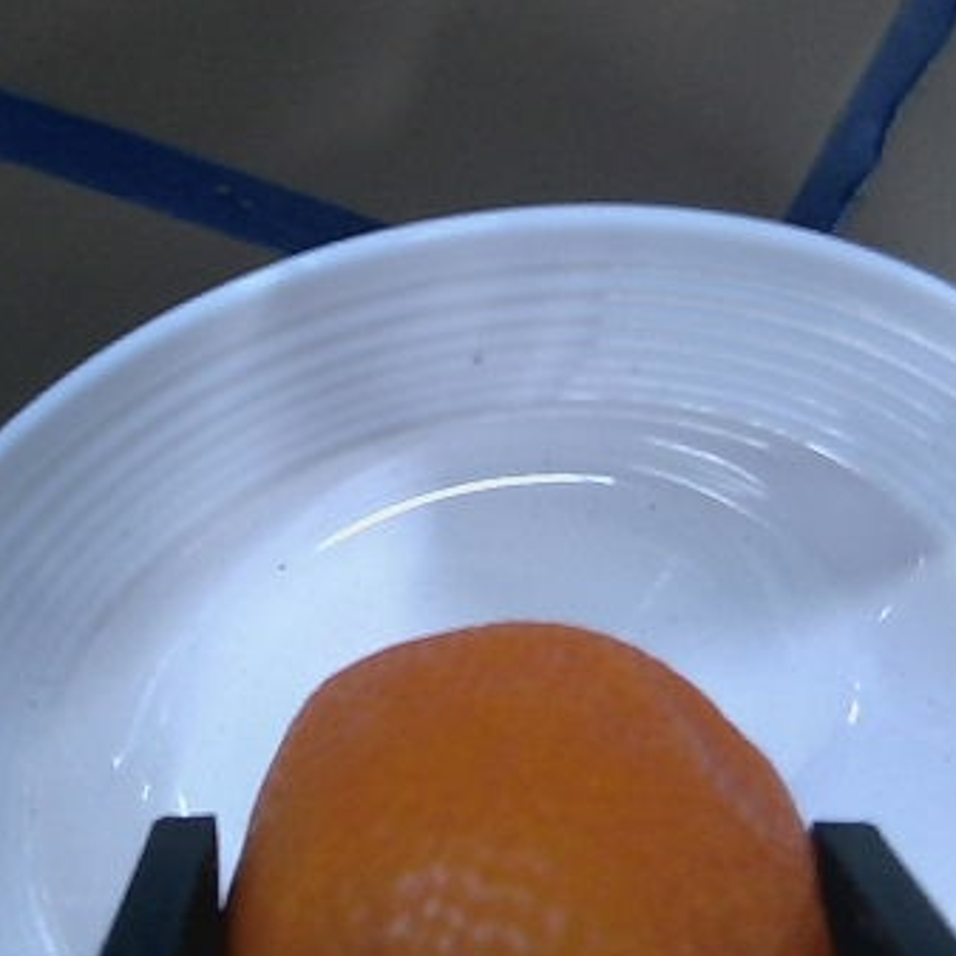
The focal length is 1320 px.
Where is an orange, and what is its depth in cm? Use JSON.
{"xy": [526, 886], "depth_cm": 12.5}
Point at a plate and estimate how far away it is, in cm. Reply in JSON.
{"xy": [727, 443], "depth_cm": 19.4}
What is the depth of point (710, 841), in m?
0.13
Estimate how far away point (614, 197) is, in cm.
20.2
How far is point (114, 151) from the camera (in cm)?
19.1
